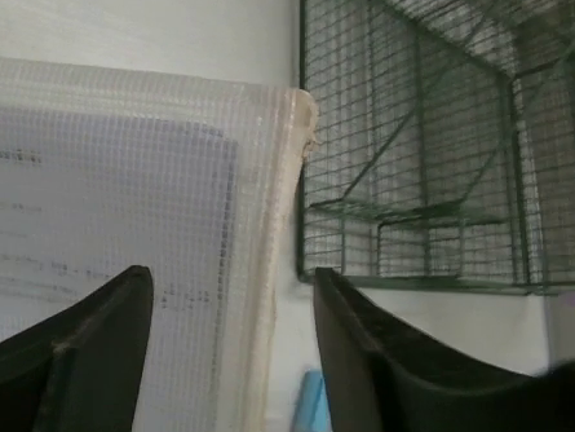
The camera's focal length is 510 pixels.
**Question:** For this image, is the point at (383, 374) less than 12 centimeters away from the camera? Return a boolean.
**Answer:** True

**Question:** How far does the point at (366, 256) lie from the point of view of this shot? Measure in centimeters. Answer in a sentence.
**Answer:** Relative to the camera, the point at (366, 256) sits at a depth of 46.4 centimeters.

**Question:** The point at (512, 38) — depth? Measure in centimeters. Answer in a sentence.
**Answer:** The camera sees the point at (512, 38) at a depth of 73.6 centimeters.

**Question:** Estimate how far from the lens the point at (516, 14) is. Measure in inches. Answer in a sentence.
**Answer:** The estimated depth of the point at (516, 14) from the camera is 29.0 inches.

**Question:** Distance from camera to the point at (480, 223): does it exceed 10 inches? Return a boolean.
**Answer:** True

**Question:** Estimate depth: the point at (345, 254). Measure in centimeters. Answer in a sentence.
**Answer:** Along the camera's viewing axis, the point at (345, 254) is 44.6 centimeters out.

